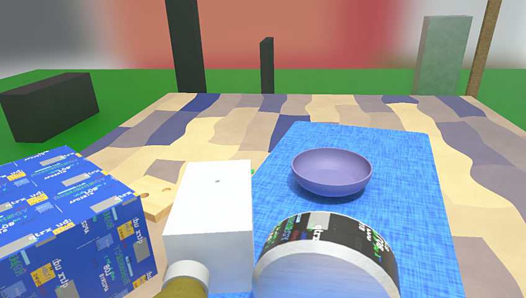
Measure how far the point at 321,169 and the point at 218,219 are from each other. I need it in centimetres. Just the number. 19.8
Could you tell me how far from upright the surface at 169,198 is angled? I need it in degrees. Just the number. 90
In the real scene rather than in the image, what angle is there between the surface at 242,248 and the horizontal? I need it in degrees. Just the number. 90
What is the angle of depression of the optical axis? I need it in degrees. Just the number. 25
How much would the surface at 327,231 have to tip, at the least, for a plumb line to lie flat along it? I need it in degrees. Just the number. 88
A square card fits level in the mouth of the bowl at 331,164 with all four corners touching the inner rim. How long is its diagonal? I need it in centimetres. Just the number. 8.6
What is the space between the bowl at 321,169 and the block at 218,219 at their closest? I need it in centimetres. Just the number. 5.2
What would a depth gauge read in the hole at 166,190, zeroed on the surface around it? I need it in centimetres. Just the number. 0.3
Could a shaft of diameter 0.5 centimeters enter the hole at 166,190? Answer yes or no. yes
